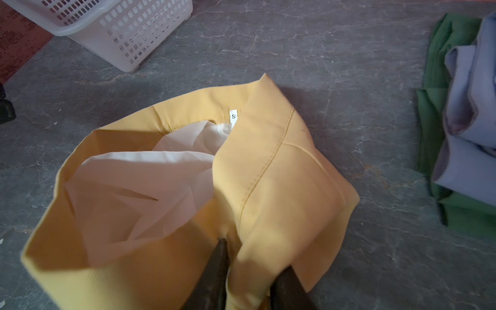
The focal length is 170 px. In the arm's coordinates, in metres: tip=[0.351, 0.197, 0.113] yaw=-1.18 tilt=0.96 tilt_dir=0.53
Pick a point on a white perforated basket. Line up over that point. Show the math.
White perforated basket: pixel (119, 28)
Going straight down, the gripper lands at: (246, 250)
Gap right in the image ≈ -0.205 m
Gap up in the image ≈ 0.281 m
Image right, in the arm's axes = (cos(yaw), sin(yaw)) = (cos(-1.18), sin(-1.18)) = (0.381, -0.925)
Image up, in the arm's axes = (-sin(yaw), cos(yaw)) = (0.925, 0.381)
Move = gap right × image right + gap up × image up = -0.205 × (0.381, -0.925) + 0.281 × (0.925, 0.381) = (0.182, 0.297) m
Goal = tip + move = (0.351, 0.197) + (0.182, 0.297) = (0.533, 0.494) m
Length of the move = √(0.182² + 0.297²) = 0.348 m
Lined up before the move (within 0.02 m)? 0.348 ≥ 0.02, so no
